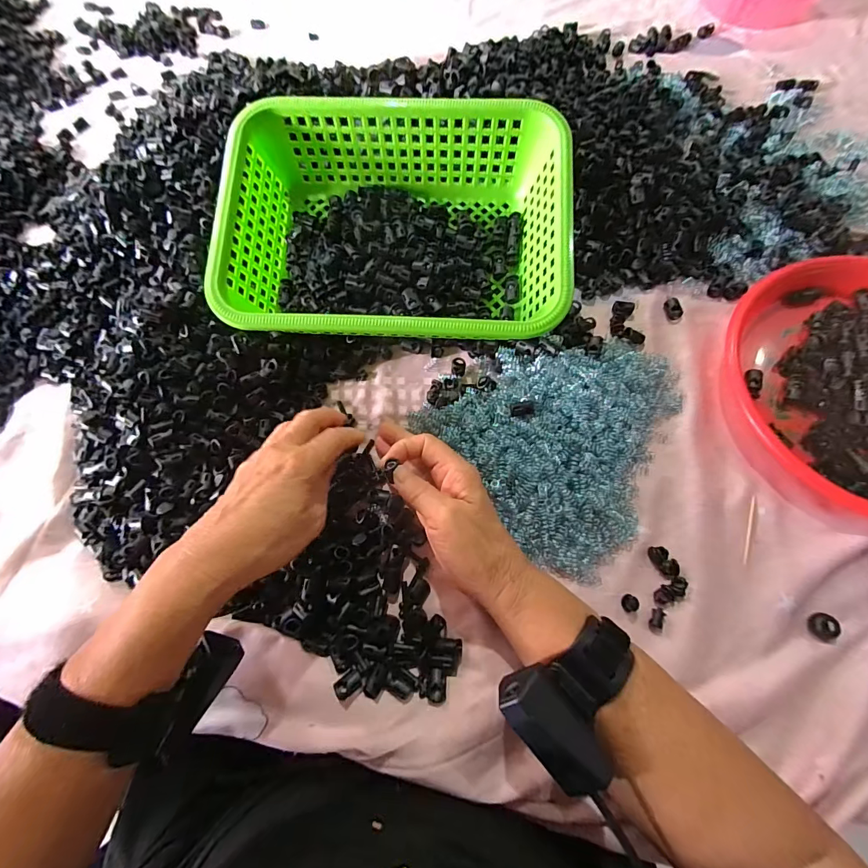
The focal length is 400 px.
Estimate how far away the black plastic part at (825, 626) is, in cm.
30.4
